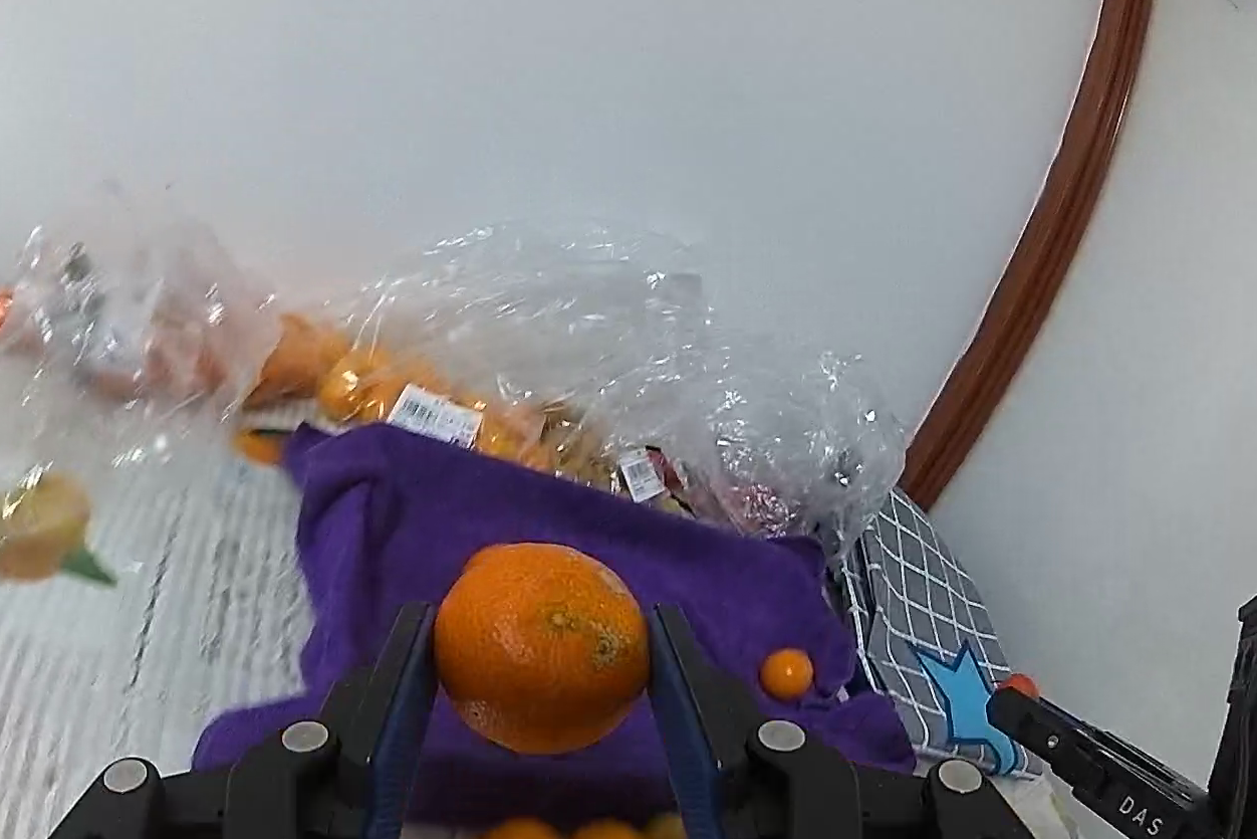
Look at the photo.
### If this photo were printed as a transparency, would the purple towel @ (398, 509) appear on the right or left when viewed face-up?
Left.

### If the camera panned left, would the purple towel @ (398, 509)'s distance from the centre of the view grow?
No.

